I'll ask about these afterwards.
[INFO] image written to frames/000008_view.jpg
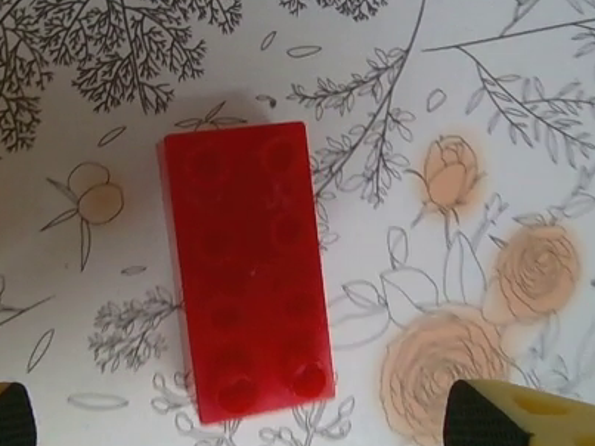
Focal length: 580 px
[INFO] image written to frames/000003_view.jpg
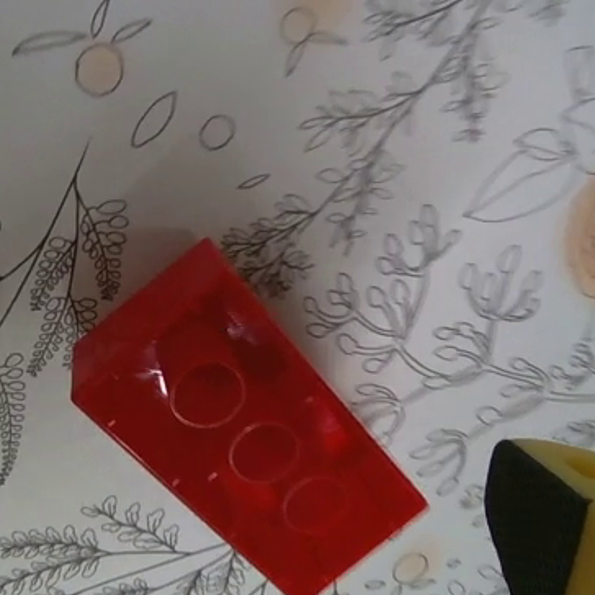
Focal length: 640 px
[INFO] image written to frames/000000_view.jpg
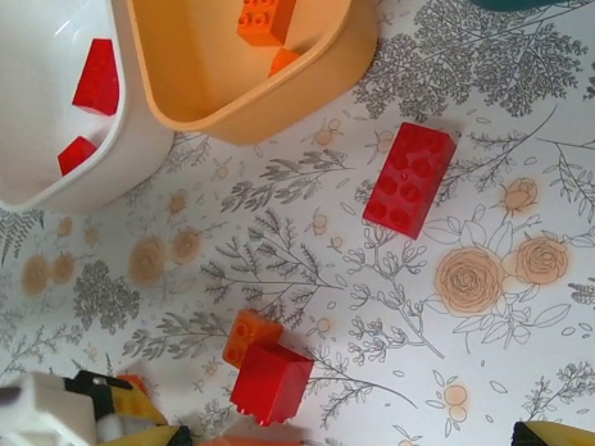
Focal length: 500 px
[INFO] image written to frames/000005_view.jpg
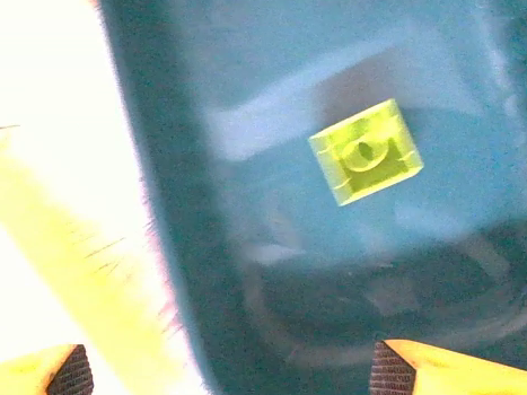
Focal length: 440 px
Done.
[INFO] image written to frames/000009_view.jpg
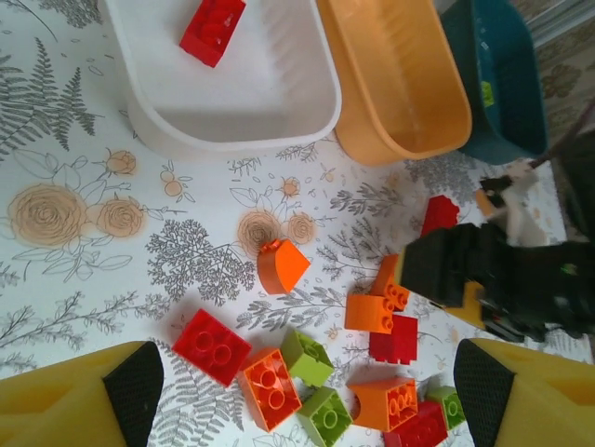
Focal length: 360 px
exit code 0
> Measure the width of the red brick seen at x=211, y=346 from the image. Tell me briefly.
Measured across, the red brick seen at x=211, y=346 comes to 3.1 cm.
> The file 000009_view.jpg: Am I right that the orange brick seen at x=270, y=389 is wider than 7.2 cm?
Nope
